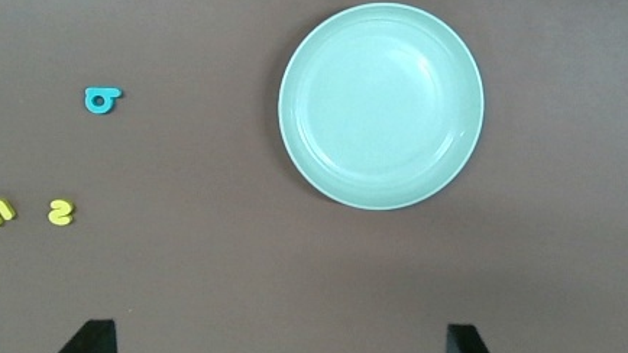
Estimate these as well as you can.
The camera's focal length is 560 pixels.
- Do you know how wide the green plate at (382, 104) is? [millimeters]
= 198
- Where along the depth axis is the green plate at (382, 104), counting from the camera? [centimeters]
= 55
